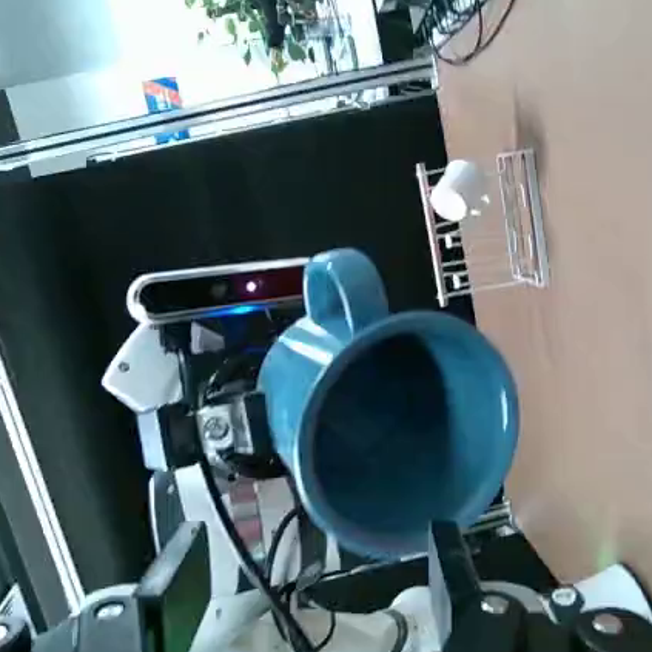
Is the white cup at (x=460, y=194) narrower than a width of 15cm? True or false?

true

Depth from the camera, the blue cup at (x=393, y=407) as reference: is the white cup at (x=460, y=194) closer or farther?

farther

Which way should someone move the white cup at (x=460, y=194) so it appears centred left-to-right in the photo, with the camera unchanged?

left

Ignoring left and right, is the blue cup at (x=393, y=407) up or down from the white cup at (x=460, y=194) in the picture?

down

